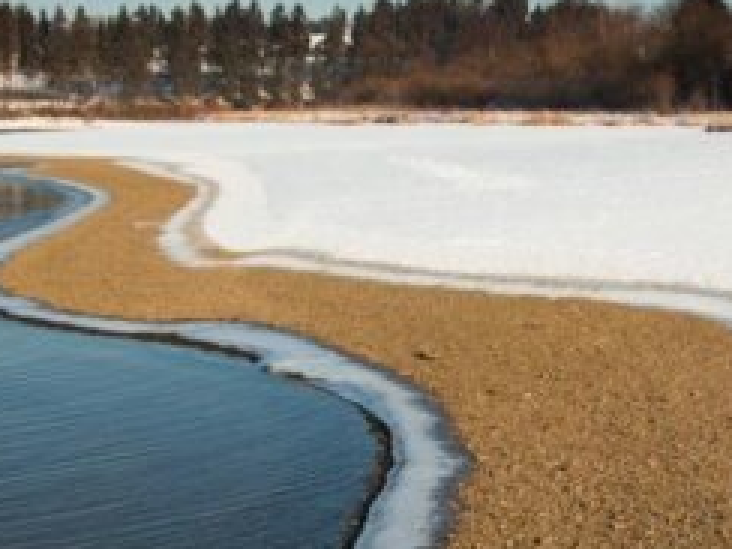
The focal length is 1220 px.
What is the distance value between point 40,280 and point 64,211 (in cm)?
1272

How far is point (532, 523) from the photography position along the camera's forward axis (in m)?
7.06

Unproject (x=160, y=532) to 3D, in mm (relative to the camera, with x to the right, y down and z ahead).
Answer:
(-1267, 1602, 7523)

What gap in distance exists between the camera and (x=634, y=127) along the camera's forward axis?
53.3 meters

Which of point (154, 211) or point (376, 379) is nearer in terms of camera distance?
point (376, 379)

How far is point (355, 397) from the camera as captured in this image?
1087cm

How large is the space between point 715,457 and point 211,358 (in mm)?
6217

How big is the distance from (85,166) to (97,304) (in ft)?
109

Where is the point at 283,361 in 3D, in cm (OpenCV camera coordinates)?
(-82, 89, 1236)

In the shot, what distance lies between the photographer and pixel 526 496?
757cm

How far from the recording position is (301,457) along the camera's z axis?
9.22 m

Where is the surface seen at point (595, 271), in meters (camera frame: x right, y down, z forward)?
(3.15, -0.04, 16.51)

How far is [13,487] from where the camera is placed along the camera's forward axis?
27.9 ft

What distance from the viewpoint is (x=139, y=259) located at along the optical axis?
65.6 feet

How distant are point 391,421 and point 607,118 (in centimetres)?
5278

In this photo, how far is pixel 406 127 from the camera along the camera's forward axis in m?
65.1

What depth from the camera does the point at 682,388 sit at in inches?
396

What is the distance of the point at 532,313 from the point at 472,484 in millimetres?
6153

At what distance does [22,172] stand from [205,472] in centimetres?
4088
